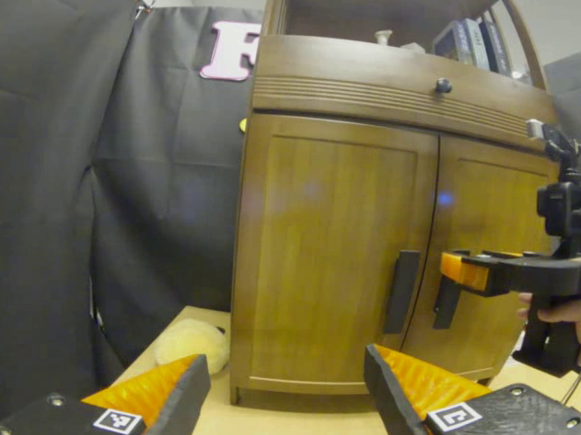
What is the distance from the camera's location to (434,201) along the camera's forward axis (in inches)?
16.42

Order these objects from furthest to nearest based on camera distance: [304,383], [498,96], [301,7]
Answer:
[301,7]
[304,383]
[498,96]

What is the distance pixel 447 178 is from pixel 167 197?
821 mm

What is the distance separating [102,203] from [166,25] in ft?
2.799

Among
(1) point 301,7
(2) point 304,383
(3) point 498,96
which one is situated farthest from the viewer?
(1) point 301,7

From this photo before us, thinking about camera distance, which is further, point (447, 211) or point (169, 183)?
point (169, 183)

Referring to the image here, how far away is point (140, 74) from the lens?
85.4 cm

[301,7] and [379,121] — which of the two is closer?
[379,121]

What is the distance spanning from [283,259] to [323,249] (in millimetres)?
62

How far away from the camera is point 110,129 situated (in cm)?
83.2

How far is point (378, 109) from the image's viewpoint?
0.403 metres

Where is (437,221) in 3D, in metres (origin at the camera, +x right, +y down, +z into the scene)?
(0.230, 0.008, 0.419)

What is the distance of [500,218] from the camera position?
16.21 inches

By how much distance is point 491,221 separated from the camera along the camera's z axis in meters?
0.414

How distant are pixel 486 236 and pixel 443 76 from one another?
31.5cm

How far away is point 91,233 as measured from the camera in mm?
800

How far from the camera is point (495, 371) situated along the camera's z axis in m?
0.458

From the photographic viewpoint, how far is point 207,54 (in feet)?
3.049

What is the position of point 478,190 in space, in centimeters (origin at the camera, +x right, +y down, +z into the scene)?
(30.6, -4.6, 40.8)

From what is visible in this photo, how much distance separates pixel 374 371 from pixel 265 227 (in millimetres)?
309

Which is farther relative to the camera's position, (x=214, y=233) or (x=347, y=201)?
(x=214, y=233)

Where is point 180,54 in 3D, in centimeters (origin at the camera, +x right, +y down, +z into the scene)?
(-41.4, -70.2, 90.3)

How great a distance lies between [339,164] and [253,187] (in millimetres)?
128
